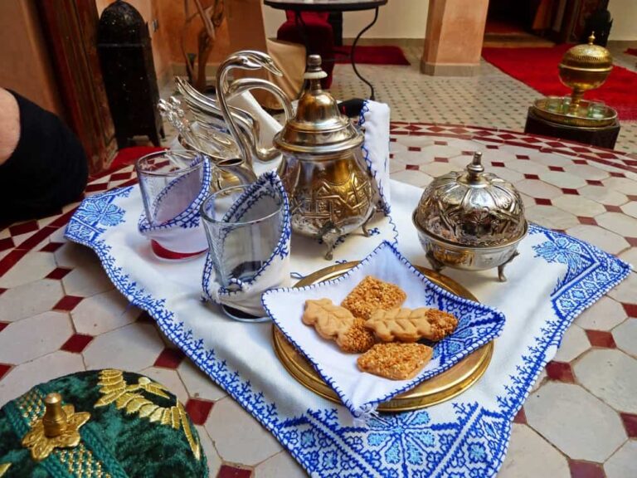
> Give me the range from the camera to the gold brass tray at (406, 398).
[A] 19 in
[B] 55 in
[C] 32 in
A
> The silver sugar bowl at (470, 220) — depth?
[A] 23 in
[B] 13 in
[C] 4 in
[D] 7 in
A
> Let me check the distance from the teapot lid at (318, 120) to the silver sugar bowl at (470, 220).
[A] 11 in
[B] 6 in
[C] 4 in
B
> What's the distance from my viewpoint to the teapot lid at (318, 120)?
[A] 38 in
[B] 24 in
B
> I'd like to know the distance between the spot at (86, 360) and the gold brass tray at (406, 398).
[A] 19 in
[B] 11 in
B
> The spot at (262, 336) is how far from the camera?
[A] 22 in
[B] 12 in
A
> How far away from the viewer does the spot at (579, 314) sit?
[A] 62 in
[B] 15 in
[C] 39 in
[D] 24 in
D
